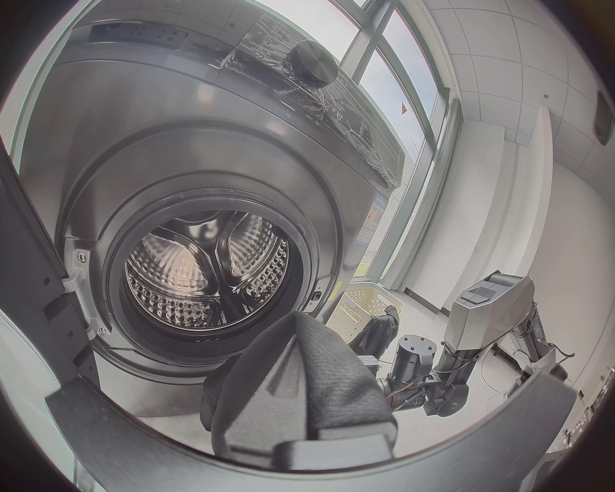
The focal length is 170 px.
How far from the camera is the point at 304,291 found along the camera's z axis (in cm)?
31.6

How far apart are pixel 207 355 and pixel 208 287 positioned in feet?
0.997

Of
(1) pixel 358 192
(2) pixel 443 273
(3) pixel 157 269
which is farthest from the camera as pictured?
(2) pixel 443 273

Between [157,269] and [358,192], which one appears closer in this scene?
[358,192]

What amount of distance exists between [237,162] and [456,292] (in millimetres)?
2819

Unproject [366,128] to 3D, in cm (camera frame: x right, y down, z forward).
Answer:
(9.2, -18.1, 21.4)

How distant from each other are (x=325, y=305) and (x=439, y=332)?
186.6 centimetres

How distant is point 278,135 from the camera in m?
0.158

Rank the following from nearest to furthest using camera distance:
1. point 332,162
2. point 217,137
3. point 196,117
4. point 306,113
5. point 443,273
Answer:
point 196,117
point 217,137
point 306,113
point 332,162
point 443,273

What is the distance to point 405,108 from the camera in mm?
1139

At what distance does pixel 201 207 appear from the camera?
0.151m

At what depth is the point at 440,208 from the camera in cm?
178.2

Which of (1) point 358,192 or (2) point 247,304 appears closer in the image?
(1) point 358,192

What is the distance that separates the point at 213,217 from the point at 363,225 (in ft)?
1.245

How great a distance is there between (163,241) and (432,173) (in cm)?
245.7

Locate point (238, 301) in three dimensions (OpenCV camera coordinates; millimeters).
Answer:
(-225, 186, 512)

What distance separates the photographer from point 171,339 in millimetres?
232

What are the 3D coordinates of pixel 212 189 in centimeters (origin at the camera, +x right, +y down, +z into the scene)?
(-9.7, -5.8, 15.2)

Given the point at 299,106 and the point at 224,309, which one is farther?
the point at 224,309

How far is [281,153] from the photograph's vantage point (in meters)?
0.175

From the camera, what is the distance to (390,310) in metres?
0.710

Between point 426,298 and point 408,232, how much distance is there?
39.40 inches

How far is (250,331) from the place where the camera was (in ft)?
1.124
